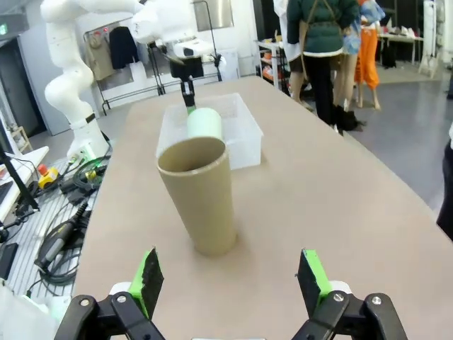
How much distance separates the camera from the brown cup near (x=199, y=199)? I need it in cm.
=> 28.6 centimetres from the camera.
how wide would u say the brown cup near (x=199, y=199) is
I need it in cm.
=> About 7.2 centimetres.
